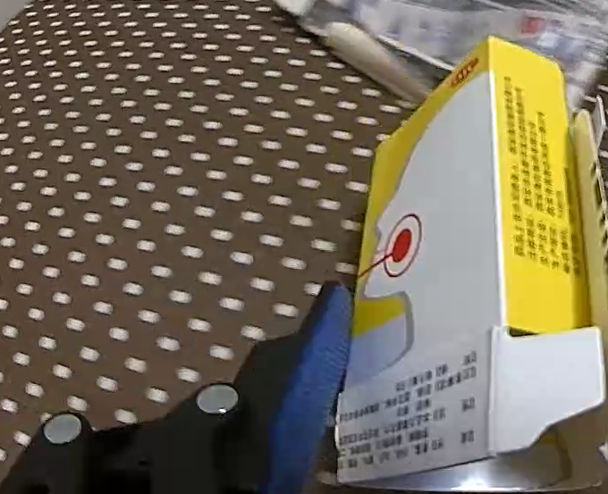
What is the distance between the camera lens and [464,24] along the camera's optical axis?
0.202 meters

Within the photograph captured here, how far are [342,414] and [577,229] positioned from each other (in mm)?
67

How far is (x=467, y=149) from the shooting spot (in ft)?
0.356

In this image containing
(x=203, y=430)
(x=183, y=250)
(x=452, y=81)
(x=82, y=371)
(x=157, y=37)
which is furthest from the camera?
(x=157, y=37)

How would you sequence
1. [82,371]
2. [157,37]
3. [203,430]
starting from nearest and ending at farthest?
[203,430] → [82,371] → [157,37]

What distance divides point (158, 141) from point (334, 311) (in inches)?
5.04

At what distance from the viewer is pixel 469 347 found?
0.089 metres

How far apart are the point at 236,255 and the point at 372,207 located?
5.5 centimetres

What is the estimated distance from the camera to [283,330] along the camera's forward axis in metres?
0.161

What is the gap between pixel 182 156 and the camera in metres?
0.202

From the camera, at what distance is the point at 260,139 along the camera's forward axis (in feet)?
0.665

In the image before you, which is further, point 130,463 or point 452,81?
point 452,81

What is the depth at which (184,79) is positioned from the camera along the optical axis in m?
0.226

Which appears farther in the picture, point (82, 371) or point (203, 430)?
point (82, 371)

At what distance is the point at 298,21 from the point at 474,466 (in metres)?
0.206

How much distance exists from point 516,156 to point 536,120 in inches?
0.48

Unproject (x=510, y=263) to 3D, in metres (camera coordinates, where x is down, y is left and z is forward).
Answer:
(0.003, -0.035, 0.089)

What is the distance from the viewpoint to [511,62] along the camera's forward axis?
0.111 metres

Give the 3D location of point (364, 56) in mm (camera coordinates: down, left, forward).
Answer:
(-77, -23, 214)

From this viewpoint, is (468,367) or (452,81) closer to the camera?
(468,367)

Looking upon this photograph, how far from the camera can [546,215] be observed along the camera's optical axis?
0.094 metres

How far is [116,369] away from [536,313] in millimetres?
123

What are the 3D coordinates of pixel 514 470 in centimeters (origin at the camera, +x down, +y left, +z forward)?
(5.1, -4.2, 10.8)
